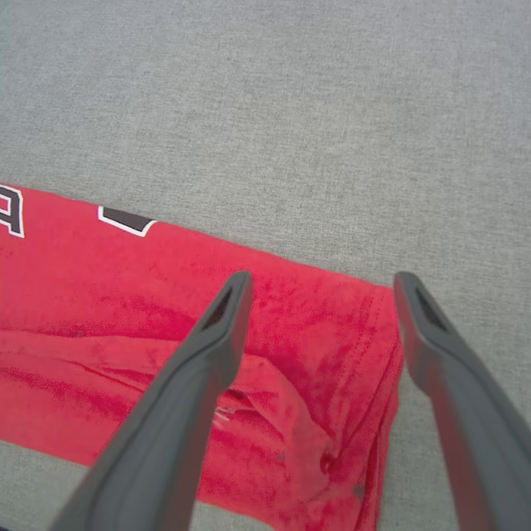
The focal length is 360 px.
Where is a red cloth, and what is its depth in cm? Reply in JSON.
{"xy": [36, 303], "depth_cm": 20.6}
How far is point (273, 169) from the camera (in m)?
0.223
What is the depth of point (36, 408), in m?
0.187
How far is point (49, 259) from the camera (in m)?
0.212
